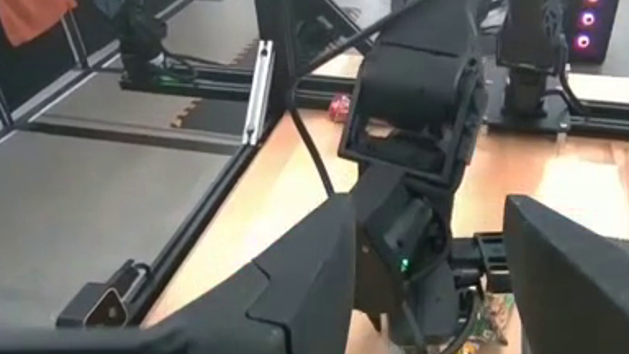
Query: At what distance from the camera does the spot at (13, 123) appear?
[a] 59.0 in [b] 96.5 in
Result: b
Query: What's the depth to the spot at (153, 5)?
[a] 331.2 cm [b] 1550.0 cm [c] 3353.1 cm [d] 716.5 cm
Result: a
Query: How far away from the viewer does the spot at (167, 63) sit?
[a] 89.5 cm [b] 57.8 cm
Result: a
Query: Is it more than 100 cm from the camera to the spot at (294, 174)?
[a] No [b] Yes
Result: a
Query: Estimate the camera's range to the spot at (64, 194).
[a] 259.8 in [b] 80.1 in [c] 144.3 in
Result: b
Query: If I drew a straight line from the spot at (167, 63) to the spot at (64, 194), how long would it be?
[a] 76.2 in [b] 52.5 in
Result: b
